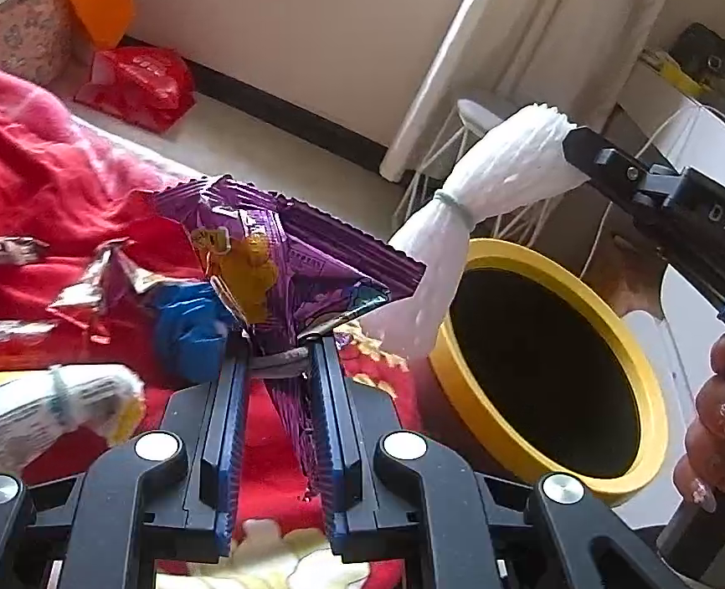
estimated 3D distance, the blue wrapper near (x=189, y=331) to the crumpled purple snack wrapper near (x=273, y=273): 165 mm.
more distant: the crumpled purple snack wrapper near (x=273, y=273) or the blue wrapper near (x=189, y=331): The blue wrapper.
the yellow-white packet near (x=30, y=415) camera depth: 175 mm.
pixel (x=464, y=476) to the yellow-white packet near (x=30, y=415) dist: 180 mm.
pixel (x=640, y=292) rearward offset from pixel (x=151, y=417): 870 mm.
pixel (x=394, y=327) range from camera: 227 mm.
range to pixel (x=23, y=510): 59 mm.
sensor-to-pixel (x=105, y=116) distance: 1256 mm.
